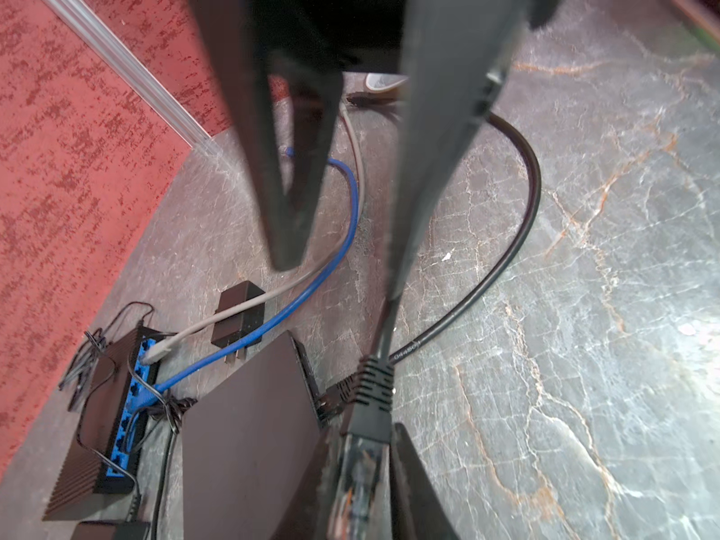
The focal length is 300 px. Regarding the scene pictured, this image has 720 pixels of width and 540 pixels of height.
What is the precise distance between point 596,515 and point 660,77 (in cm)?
26.6

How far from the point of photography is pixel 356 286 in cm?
24.9

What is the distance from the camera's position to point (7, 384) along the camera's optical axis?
391 millimetres

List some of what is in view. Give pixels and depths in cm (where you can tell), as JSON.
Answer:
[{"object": "blue lead", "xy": [353, 205], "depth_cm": 29.7}, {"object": "clear-tipped plug", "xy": [370, 397]}, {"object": "grey lead", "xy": [198, 328], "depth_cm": 29.8}, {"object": "flat black box", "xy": [249, 444], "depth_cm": 19.3}]

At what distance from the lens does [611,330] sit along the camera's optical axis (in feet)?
0.505

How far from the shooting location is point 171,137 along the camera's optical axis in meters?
0.651

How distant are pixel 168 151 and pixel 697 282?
788 mm

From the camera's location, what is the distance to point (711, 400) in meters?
0.126

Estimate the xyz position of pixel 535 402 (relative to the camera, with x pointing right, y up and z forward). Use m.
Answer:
(0.090, -0.063, 0.154)

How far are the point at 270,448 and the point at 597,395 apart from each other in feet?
0.586

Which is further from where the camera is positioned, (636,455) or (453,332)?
(453,332)

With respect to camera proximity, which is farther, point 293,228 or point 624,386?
point 624,386

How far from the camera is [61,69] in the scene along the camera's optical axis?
0.497 meters

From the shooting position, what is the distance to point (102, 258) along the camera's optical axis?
50.4 cm

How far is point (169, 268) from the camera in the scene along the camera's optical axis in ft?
1.386

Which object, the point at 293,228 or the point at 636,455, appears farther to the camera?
the point at 636,455

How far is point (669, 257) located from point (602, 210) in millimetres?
42

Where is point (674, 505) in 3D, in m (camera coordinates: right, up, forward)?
(0.123, -0.086, 0.117)
